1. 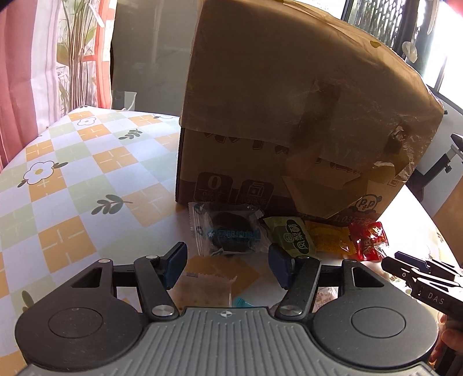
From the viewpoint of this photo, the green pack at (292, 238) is 220 millimetres away.
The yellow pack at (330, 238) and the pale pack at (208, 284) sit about 161 millimetres from each other.
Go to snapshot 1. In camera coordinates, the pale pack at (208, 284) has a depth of 162 millimetres.
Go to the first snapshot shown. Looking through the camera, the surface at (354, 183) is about 200 millimetres away.
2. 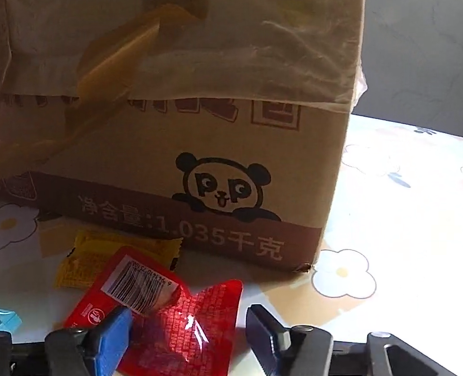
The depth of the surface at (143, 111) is 161 millimetres.
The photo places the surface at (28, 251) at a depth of 202 millimetres.
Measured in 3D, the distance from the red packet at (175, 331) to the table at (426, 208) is 213 millimetres.
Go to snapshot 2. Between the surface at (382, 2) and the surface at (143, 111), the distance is 1365 millimetres.
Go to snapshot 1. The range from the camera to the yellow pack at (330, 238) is 239 millimetres.
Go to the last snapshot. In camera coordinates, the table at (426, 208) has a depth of 244 millimetres.
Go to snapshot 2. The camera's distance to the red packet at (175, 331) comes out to 124 millimetres.
